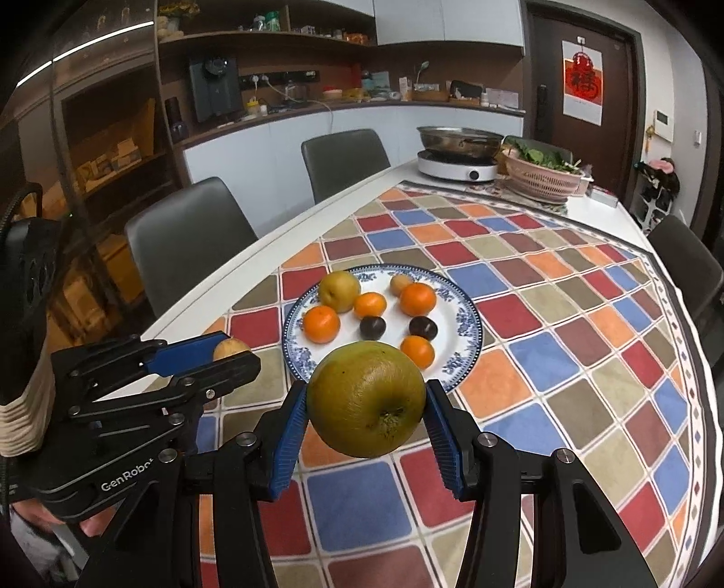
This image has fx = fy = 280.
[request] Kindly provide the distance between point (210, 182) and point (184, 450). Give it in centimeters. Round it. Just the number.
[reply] 89
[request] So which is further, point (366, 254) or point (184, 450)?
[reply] point (366, 254)
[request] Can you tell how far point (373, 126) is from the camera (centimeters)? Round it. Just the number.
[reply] 143
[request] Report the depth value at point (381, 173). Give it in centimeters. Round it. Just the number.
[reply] 81
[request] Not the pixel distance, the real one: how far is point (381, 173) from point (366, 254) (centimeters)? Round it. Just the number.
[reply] 51
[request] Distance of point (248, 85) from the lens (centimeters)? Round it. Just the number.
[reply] 103
